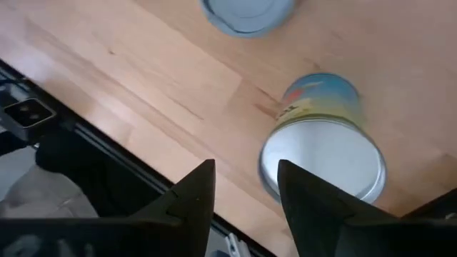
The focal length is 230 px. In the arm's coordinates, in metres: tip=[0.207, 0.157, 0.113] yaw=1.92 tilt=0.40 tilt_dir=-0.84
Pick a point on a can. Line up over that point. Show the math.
Can: pixel (318, 138)
Going straight down, the gripper lands at: (263, 140)
Gap right in the picture ≈ 0.028 m
Gap up in the picture ≈ 0.007 m
Picture right, in the arm's axes = (cos(yaw), sin(yaw)) = (cos(1.92), sin(1.92)) = (-0.342, 0.940)
Picture up, in the arm's axes = (-sin(yaw), cos(yaw)) = (-0.940, -0.342)
Move = gap right · picture right + gap up · picture up = 0.028 · (-0.342, 0.940) + 0.007 · (-0.940, -0.342) = (-0.016, 0.024) m
Target = tip + move = (0.207, 0.157) + (-0.016, 0.024) = (0.191, 0.181) m
Length of the move = √((-0.016)² + 0.024²) = 0.029 m
Lined up to begin with (within 0.02 m)? 0.029 ≥ 0.02, so no
